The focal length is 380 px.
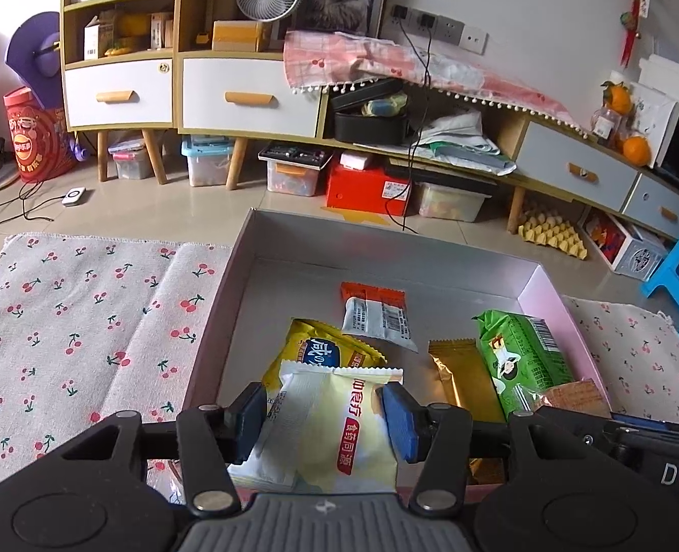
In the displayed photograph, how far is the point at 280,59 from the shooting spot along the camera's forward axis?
798mm

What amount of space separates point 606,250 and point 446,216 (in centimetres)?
68.9

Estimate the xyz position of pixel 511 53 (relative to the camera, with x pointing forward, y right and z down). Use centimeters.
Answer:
(98.5, 56.5, -73.5)

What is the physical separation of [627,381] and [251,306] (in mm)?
343

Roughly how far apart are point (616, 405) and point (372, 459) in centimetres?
25.9

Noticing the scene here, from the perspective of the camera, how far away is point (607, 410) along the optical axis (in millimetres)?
146

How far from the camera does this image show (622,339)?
31.7 cm

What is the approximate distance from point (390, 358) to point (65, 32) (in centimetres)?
117.5

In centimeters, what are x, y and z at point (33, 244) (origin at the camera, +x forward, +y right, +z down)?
(27.2, -29.0, -3.6)

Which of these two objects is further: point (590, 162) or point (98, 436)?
point (590, 162)

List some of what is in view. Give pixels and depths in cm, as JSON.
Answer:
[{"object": "gold bar", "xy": [454, 373], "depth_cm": 22.7}, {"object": "pale yellow-and-white snack packet", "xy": [327, 439], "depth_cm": 13.1}, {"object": "green packet", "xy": [524, 357], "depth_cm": 21.0}, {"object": "yellow chip bag", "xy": [321, 350], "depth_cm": 20.9}, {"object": "orange-and-white packet", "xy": [374, 312], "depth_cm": 24.6}, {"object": "pink box", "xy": [575, 333], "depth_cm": 24.0}]

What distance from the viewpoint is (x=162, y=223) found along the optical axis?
0.895 m

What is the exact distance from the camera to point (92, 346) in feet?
0.686

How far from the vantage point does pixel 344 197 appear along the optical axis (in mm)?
1029

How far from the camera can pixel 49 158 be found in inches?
37.91

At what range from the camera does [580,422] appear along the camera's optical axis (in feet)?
0.362

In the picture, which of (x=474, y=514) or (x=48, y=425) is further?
(x=48, y=425)

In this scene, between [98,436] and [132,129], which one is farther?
[132,129]
